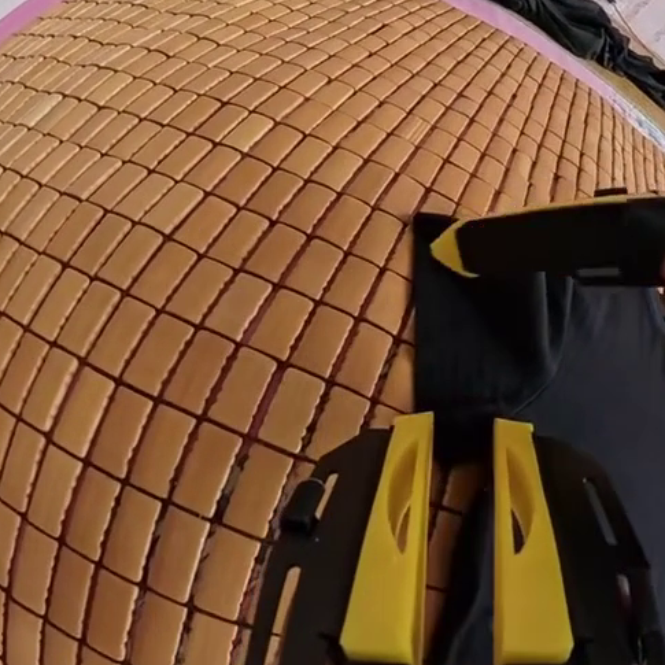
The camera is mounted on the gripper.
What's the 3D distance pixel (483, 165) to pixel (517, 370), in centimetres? ~26.6 centimetres.
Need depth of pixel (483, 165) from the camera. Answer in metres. ~0.429 metres.
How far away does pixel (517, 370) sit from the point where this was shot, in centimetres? ~31.4 centimetres.
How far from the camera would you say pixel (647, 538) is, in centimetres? ~26.4 centimetres.
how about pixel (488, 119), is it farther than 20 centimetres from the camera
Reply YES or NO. YES.
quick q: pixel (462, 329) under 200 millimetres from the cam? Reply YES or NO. NO.
